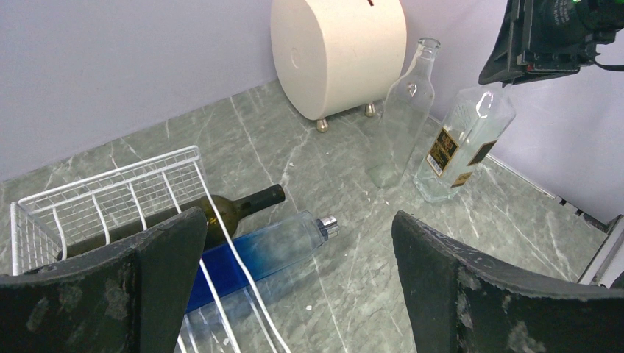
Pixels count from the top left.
> If the dark wine bottle at pixel (235, 208) and the square labelled bottle at pixel (463, 143) were accidentally swapped, on which side of the square labelled bottle at pixel (463, 143) would the dark wine bottle at pixel (235, 208) then be, left or right?
right
> If the square labelled bottle at pixel (463, 143) is dragged toward the dark wine bottle at pixel (235, 208), which side of the square labelled bottle at pixel (463, 143) trails, right or left?
right
